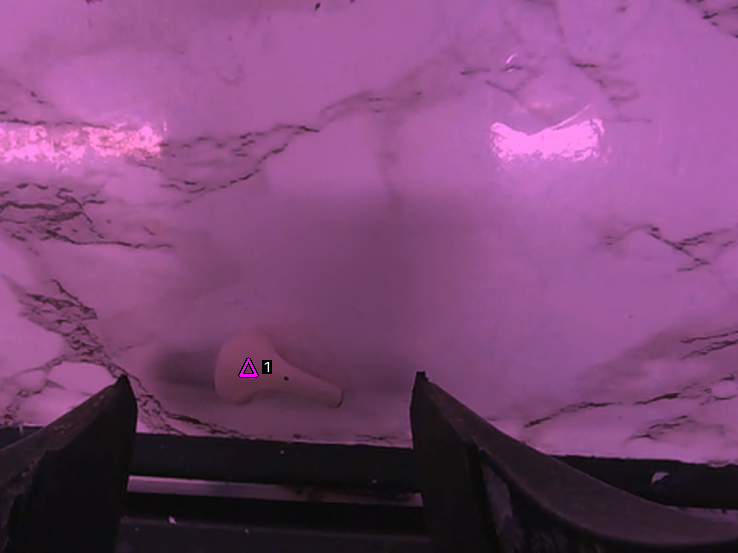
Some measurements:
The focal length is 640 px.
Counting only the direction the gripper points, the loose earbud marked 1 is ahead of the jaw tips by 1.1 cm.
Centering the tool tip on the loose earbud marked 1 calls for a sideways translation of 0.6 cm to the left.
